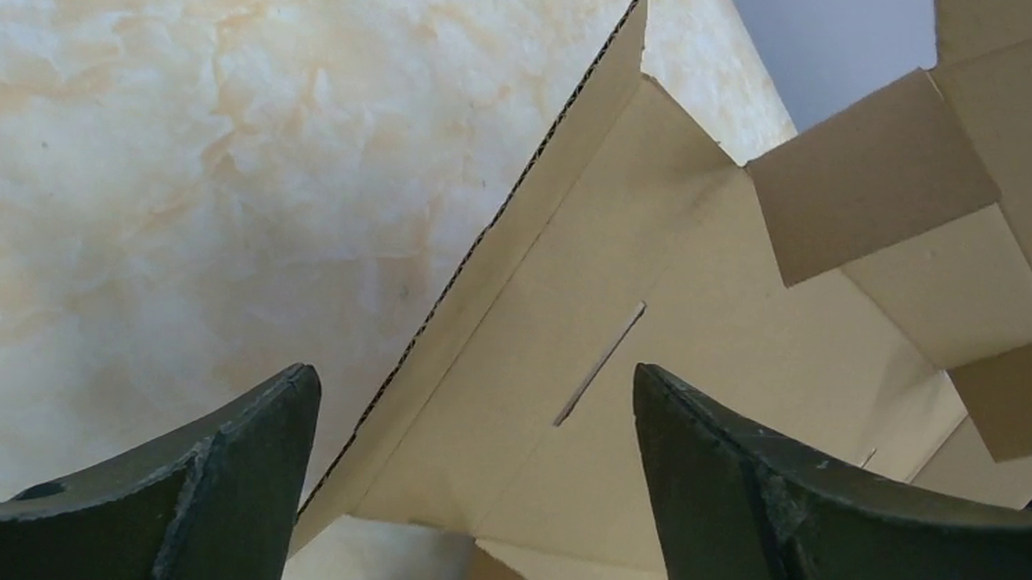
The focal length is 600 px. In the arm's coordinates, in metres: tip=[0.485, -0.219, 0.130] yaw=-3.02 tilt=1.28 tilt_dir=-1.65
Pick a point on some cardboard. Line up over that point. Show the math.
Cardboard: pixel (840, 374)
Spot straight below the gripper: (313, 429)
Error right in the picture ~ 0.235 m
Error up in the picture ~ 0.036 m
Picture right, in the arm's axes = (cos(yaw), sin(yaw)) = (cos(-3.02), sin(-3.02)) = (-0.993, -0.121)
Picture up, in the arm's axes = (-sin(yaw), cos(yaw)) = (0.121, -0.993)
Move = error right * picture right + error up * picture up = 0.235 * (-0.993, -0.121) + 0.036 * (0.121, -0.993) = (-0.229, -0.064) m
New position = tip + move = (0.485, -0.219) + (-0.229, -0.064) = (0.256, -0.283) m
Distance to move = sqrt((-0.229)**2 + (-0.064)**2) = 0.238 m
Already lined up (within 0.02 m)? 0.238 >= 0.02, so no
